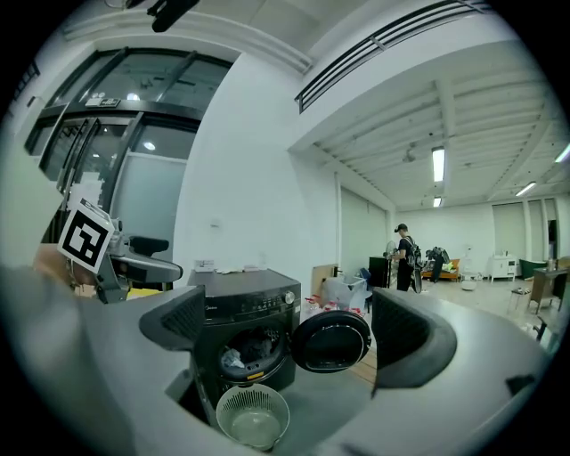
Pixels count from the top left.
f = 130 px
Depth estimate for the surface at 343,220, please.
103.7 inches
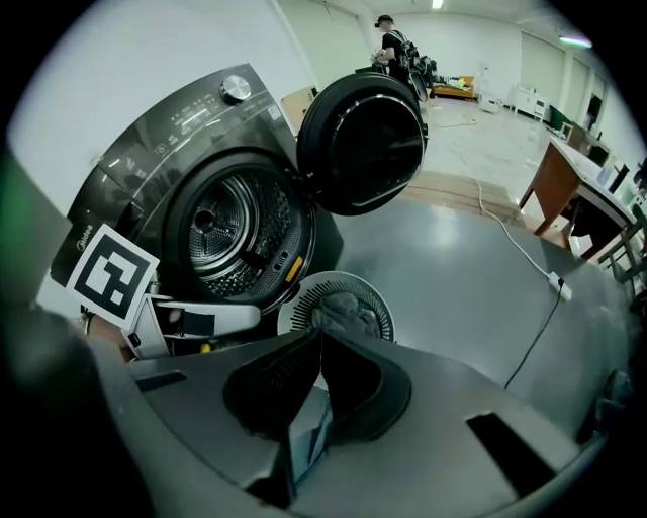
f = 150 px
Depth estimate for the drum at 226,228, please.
28.5 inches
